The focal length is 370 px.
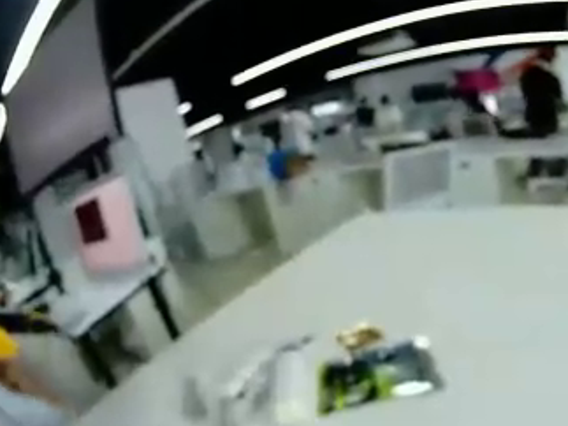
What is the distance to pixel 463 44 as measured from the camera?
14.409ft

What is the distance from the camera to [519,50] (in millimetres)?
4115

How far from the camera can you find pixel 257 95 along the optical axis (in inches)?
217.91

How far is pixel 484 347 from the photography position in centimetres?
41.5

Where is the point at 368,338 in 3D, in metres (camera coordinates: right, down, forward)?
(0.127, 0.187, 0.527)

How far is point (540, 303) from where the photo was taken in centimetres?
46.5

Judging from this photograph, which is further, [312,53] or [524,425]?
[312,53]

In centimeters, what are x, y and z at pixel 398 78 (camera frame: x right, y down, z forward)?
(153.4, -198.1, 491.3)

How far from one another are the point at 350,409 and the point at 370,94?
5.259 metres

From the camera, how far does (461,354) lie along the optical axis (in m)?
0.419

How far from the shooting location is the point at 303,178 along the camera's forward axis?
291.9 cm

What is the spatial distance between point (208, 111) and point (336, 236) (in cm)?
507.7

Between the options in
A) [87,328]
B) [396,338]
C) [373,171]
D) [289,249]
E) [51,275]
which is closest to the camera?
[396,338]

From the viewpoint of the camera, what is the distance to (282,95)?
544.8 centimetres

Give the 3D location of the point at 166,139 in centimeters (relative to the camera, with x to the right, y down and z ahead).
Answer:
(-147.9, -97.1, 452.3)

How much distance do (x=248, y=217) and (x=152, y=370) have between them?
324.4 cm

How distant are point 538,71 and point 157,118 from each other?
4557 mm

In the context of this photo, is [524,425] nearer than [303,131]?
Yes

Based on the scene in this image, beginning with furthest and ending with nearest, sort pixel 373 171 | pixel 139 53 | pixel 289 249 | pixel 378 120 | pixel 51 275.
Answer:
pixel 378 120
pixel 139 53
pixel 289 249
pixel 373 171
pixel 51 275

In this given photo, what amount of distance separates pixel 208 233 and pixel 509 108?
3.848 meters

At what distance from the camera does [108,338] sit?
1.958 m

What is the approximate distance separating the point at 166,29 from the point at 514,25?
436.0 centimetres

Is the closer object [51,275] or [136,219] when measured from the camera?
[136,219]
